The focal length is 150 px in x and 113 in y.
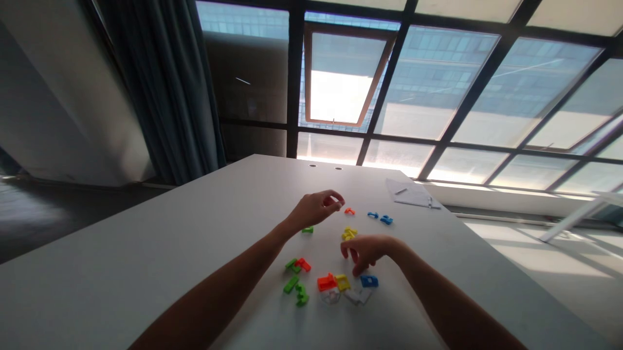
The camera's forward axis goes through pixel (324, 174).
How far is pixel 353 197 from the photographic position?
76.7 cm

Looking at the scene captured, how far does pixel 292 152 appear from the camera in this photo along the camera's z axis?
175.5 cm

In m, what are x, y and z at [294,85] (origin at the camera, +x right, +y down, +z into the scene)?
(-0.267, -1.066, 1.367)

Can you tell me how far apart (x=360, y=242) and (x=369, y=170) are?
0.810 meters

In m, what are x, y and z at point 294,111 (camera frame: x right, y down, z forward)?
(-0.302, -0.843, 1.535)

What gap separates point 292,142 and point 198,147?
3.115 feet

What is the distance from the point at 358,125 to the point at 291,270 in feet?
6.835

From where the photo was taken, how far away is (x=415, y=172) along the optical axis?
1943 millimetres

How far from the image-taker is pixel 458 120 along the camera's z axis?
1.523 m

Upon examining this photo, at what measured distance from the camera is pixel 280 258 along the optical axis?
0.392 metres

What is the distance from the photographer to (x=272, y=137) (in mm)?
1712

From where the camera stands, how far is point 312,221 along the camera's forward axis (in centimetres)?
29.8

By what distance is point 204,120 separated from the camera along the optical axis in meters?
1.465

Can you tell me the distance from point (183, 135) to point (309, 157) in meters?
1.232

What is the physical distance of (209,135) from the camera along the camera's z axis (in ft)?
5.148

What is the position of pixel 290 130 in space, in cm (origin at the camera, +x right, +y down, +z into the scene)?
(-35.9, -64.3, 164.1)
